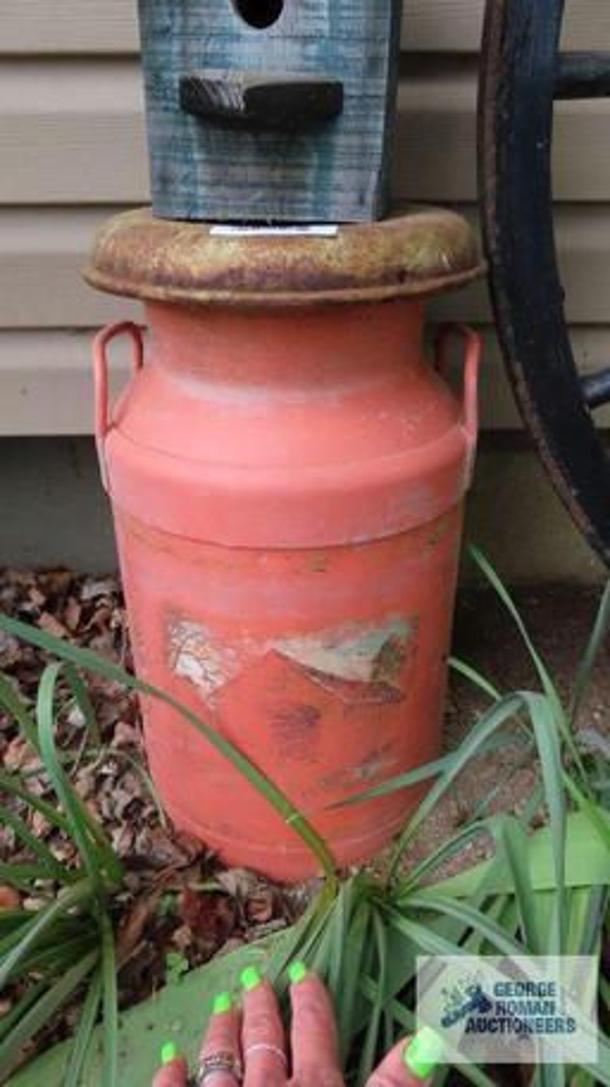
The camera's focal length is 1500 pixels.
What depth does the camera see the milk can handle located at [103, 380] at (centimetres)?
Approx. 139.1 centimetres.

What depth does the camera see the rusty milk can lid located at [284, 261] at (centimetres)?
Approx. 123.2 centimetres.

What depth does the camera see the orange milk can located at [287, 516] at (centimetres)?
Approx. 128.8 centimetres.

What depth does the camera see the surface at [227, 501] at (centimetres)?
Approx. 129.1 centimetres.

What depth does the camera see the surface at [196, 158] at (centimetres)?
Approx. 132.4 centimetres.

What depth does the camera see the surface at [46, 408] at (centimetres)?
Approx. 176.9 centimetres.

